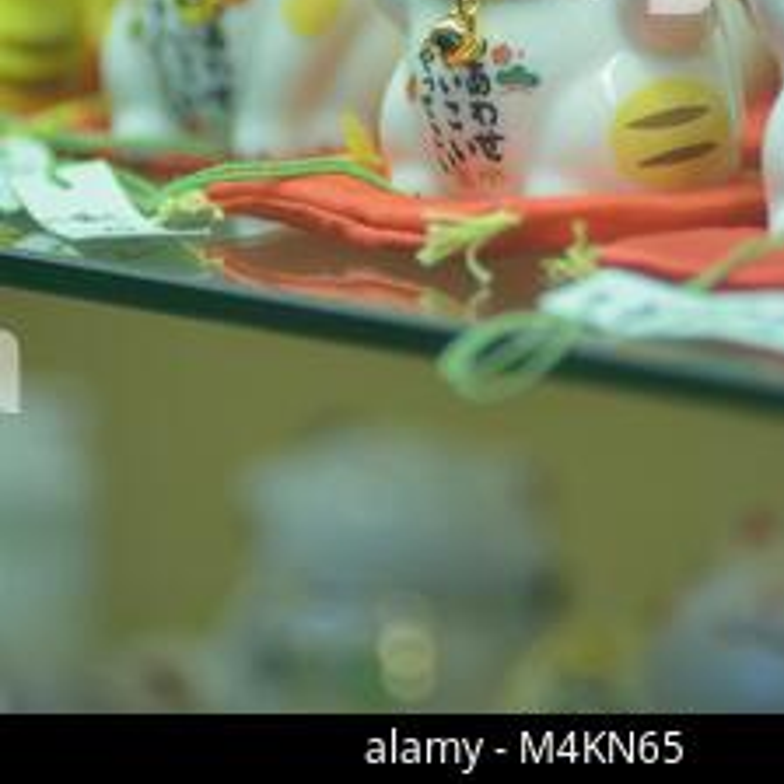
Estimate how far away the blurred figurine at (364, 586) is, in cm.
104.9
